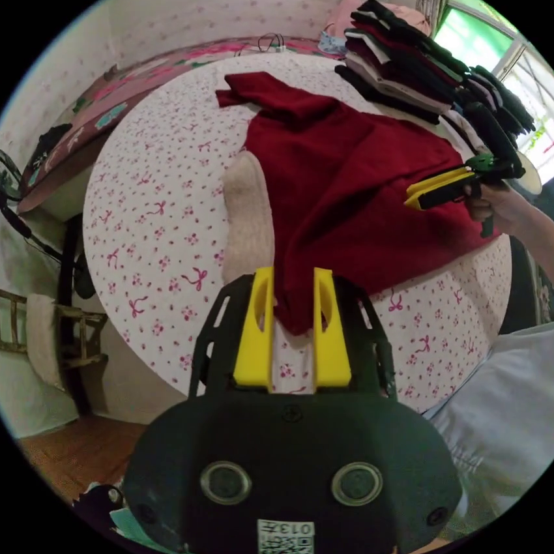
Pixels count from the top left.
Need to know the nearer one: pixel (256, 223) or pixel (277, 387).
pixel (277, 387)
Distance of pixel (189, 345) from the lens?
8.0 inches
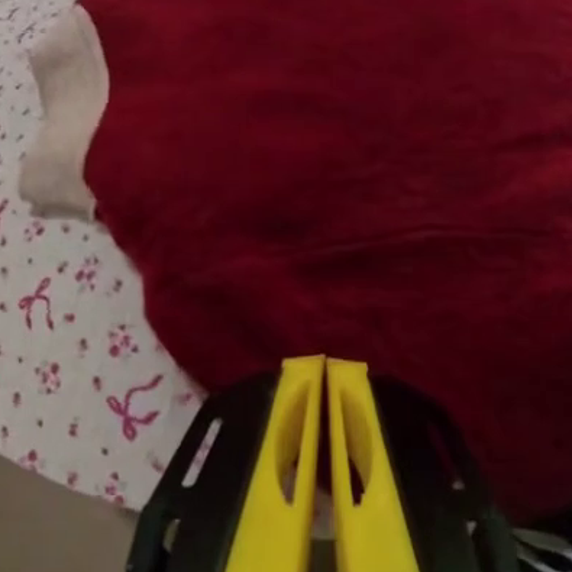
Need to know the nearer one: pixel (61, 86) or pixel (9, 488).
pixel (9, 488)
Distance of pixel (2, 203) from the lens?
10.3 inches
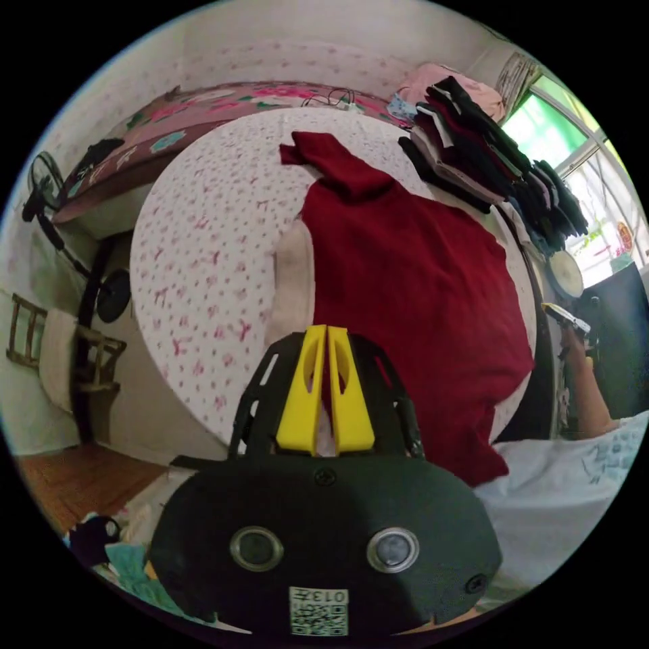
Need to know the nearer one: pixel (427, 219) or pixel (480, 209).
pixel (427, 219)
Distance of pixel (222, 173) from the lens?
12.3 inches
